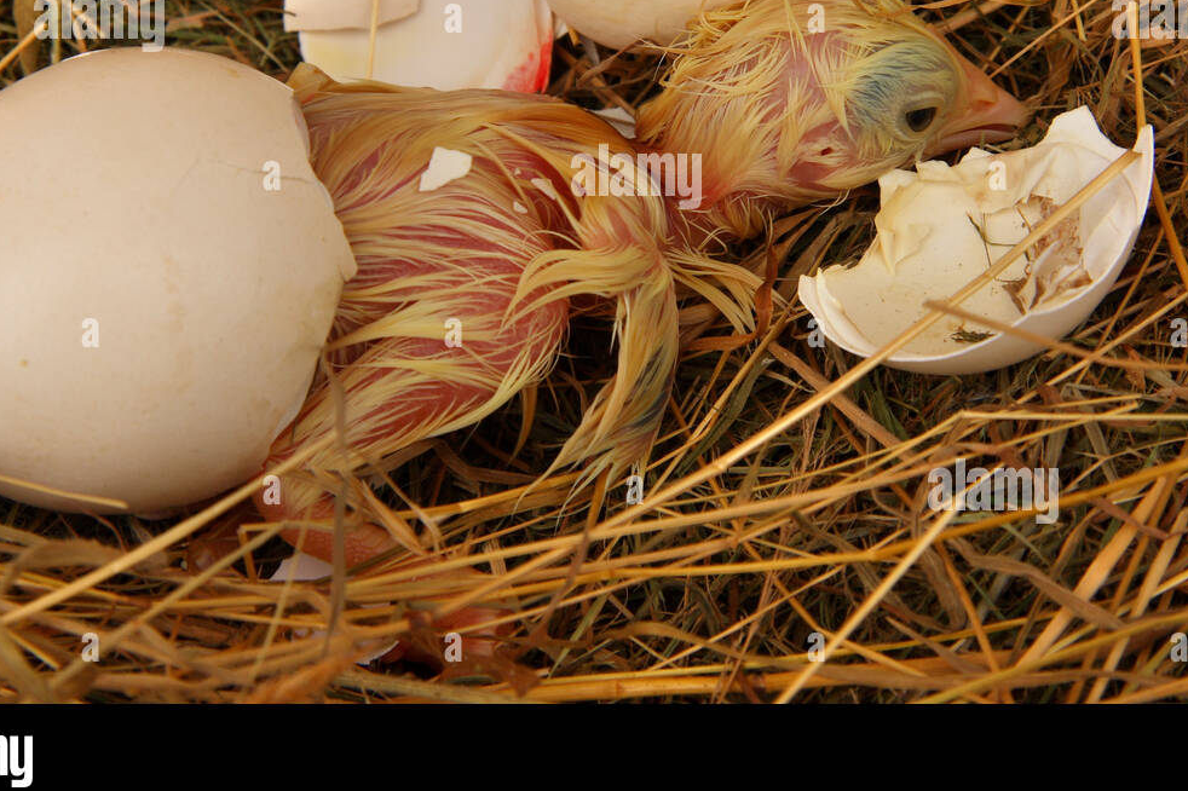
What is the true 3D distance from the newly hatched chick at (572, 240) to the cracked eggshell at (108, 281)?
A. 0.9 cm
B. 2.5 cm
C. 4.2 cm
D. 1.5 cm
C
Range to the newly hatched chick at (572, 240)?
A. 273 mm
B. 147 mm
B
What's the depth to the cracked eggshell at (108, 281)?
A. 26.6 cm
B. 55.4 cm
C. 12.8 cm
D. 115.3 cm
C
